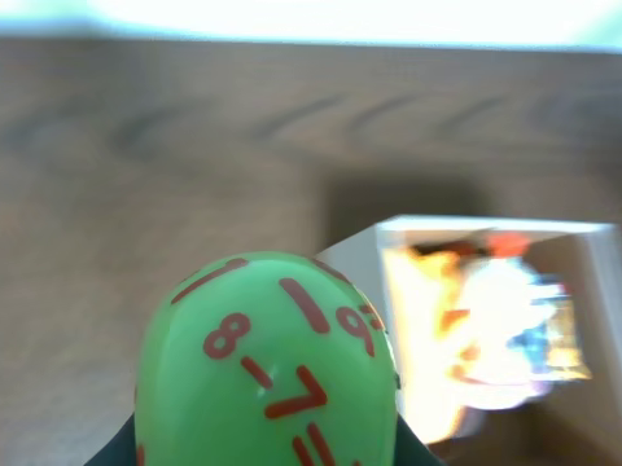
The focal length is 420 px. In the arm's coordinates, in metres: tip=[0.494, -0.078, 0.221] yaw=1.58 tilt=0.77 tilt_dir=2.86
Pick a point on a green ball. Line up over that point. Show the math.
Green ball: pixel (266, 390)
Where the gripper would land: (252, 382)
Error right in the image ≈ -0.008 m (as if seen from straight overhead; perspective puts the point's pixel right of the landing spot)
Error up in the image ≈ 0.001 m
Image right, in the arm's axes = (cos(yaw), sin(yaw)) = (cos(1.58), sin(1.58)) = (-0.009, 1.000)
Image up, in the arm's axes = (-sin(yaw), cos(yaw)) = (-1.000, -0.009)
Move = error right × image right + error up × image up = -0.008 × (-0.009, 1.000) + 0.001 × (-1.000, -0.009) = (-0.001, -0.008) m
New position = tip + move = (0.494, -0.078) + (-0.001, -0.008) = (0.493, -0.086) m
Distance to move = √((-0.001)² + (-0.008)²) = 0.008 m
Lined up already (within 0.02 m)? 0.008 < 0.02, so yes
